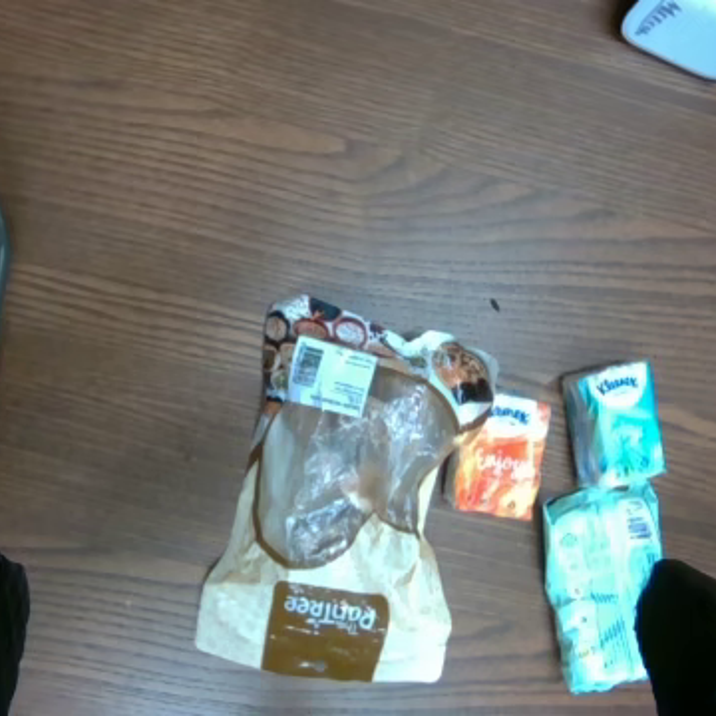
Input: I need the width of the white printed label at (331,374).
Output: That'd be about 47mm.
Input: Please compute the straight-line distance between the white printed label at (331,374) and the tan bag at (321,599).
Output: About 131mm.
